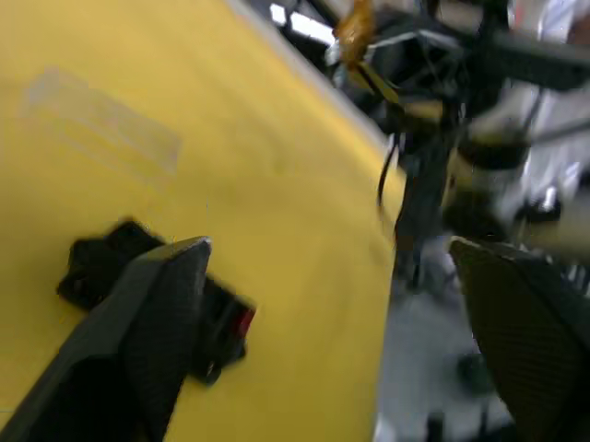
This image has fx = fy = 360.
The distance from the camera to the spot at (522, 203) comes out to 35.3cm.
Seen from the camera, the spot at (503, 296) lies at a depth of 7.5cm.
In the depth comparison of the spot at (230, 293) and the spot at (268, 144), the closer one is the spot at (230, 293).
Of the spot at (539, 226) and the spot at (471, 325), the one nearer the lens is the spot at (471, 325).
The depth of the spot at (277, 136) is 44.0cm.
